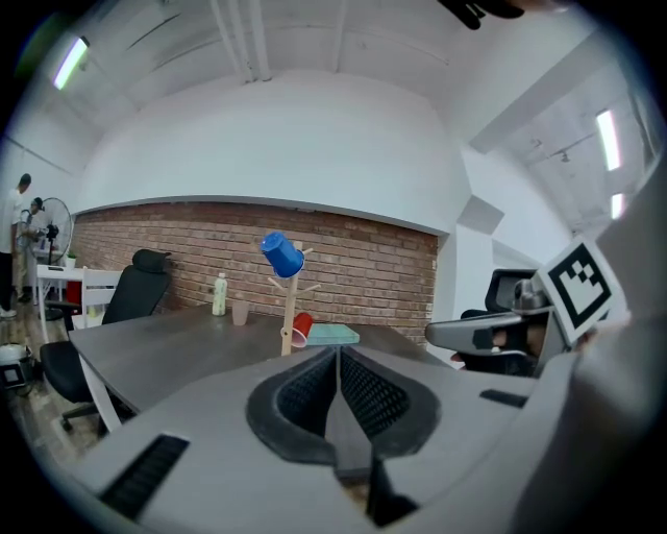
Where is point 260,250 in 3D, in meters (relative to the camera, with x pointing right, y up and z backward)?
(-0.465, 0.100, -0.910)

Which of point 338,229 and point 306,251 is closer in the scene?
point 306,251

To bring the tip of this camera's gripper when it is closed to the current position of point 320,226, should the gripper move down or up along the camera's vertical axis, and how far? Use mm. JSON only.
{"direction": "up", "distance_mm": 306}

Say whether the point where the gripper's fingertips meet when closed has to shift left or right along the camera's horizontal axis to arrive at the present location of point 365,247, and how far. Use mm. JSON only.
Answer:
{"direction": "right", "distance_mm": 182}

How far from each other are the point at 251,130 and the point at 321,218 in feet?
2.763

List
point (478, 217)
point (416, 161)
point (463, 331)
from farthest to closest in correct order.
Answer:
point (416, 161), point (478, 217), point (463, 331)

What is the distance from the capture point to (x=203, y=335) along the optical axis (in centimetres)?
44.2

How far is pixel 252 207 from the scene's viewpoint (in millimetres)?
924

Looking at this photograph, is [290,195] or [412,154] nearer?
[290,195]

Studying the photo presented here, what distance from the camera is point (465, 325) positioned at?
4.90 inches

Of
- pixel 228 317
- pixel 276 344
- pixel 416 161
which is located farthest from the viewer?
pixel 416 161

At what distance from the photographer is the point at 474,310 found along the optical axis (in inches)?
18.12

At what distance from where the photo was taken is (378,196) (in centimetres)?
87.3

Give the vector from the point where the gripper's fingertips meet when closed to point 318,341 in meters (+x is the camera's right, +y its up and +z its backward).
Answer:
(-0.074, -0.237, -0.464)

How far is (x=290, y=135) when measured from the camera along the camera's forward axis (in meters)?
0.849

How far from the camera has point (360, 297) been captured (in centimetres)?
95.4

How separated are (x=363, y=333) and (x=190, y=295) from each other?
3.736 ft

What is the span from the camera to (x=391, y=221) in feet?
3.045

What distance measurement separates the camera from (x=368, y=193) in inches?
34.17

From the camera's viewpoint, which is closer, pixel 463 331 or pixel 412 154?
pixel 463 331

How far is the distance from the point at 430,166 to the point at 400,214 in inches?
21.07

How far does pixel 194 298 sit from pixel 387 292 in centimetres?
128.6

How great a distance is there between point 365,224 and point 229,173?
0.935 m

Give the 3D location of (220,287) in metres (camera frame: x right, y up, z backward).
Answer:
(-0.582, -0.103, -0.688)

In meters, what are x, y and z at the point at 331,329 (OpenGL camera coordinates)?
(-0.016, -0.289, -0.701)

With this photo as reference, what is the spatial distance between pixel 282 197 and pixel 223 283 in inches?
22.05

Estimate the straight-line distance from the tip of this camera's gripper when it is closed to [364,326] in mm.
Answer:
854
